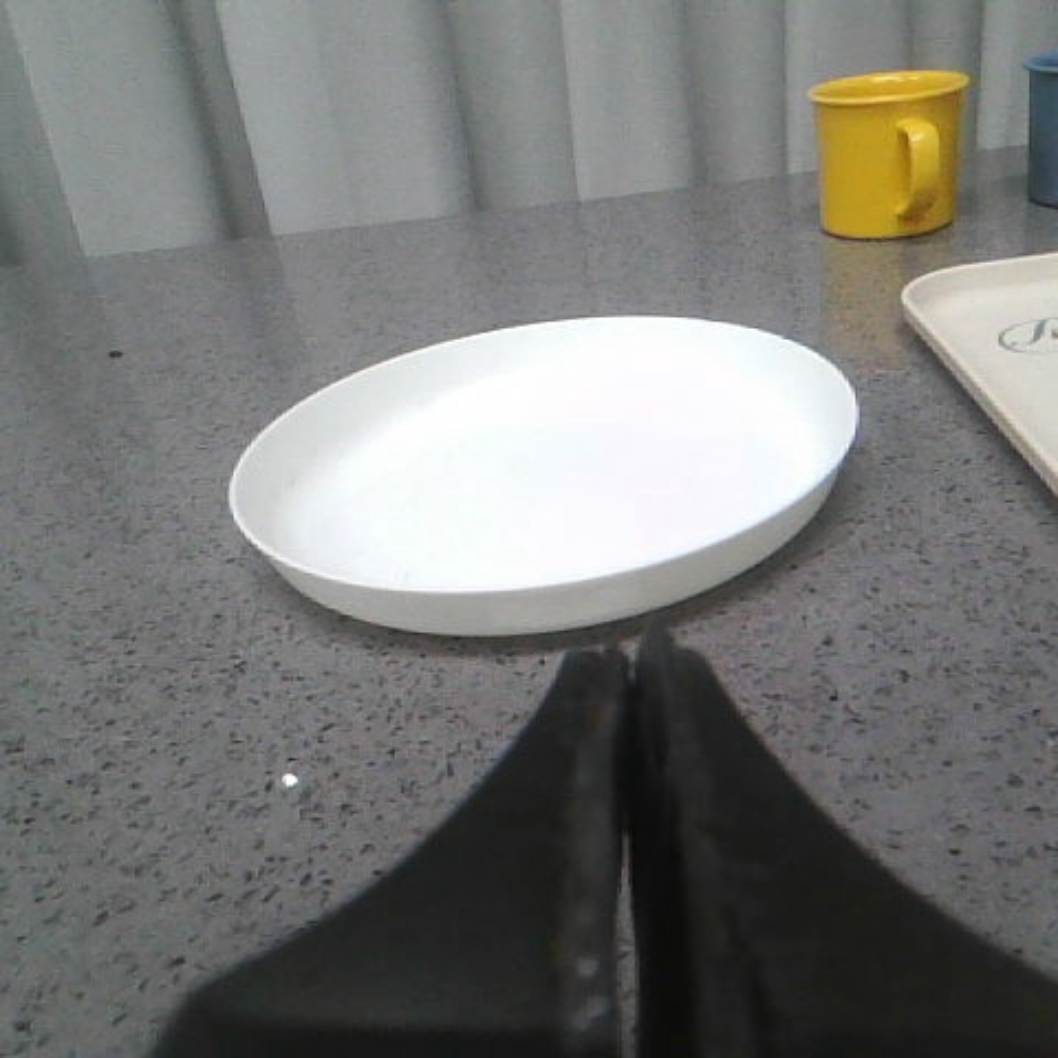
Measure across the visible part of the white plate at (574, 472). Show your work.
Actual span ≈ 16.9 cm
Edge pixels: (237, 521), (854, 433)
Span in pixels = √((854 - 237)² + (521 - 433)²) = 623 px
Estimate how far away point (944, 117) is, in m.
0.510
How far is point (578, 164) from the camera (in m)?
0.688
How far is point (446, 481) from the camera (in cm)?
34.4
